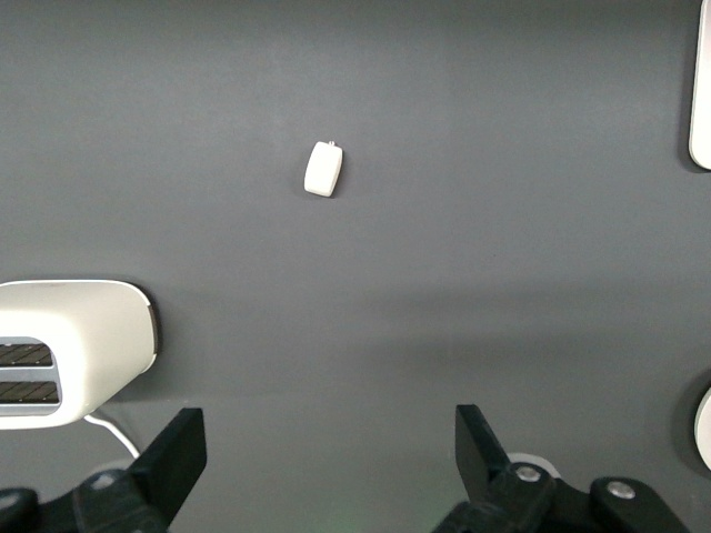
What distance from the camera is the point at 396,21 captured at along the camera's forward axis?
515mm

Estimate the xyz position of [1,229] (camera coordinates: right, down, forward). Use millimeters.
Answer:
(-478, -56, 571)

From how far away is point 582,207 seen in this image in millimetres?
553

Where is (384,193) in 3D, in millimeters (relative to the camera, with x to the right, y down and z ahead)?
(33, -100, 555)

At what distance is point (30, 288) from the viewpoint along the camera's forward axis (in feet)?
1.74

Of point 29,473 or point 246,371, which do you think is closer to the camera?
point 246,371

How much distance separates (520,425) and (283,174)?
0.48 meters

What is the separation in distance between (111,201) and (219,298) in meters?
0.19

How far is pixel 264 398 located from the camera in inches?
24.07

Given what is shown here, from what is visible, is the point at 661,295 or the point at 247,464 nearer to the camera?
the point at 661,295

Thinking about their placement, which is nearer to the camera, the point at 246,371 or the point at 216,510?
the point at 246,371

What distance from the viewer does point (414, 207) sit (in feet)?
1.83

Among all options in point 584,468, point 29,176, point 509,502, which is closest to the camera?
point 509,502

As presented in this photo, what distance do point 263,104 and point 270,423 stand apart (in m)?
0.44

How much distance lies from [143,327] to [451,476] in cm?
48.0

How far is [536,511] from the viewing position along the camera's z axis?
9.2 cm

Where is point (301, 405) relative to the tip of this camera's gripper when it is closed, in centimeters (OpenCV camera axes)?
(-7.1, 13.0, 44.8)

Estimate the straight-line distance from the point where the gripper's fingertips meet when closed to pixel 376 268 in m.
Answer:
0.42

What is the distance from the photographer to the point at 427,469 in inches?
24.74

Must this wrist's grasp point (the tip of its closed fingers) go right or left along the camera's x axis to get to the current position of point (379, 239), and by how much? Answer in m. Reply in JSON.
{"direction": "right", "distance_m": 0.037}

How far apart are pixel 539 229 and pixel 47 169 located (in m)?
0.65

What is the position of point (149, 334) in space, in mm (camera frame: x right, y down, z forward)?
(-276, 84, 564)

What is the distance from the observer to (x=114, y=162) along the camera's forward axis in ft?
1.81

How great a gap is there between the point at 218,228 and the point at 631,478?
68.9 centimetres

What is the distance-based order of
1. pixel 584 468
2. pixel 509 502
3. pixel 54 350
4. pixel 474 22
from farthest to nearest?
pixel 584 468, pixel 474 22, pixel 54 350, pixel 509 502

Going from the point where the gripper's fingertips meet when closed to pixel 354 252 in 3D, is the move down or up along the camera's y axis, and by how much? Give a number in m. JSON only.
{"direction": "up", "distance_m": 0.087}

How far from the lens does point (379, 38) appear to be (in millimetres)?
519
